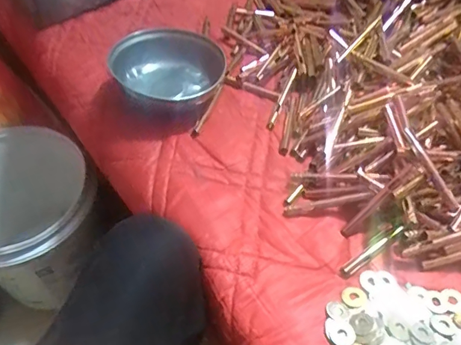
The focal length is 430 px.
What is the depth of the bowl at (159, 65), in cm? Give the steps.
Endpoints: (108, 70), (226, 70)
Actual span ~ 14.7 cm
Span in the image = 226 - 108 = 118 px
Depth = focal length * actual span / span in the image = 430 * 14.7 / 118 = 53.6 cm
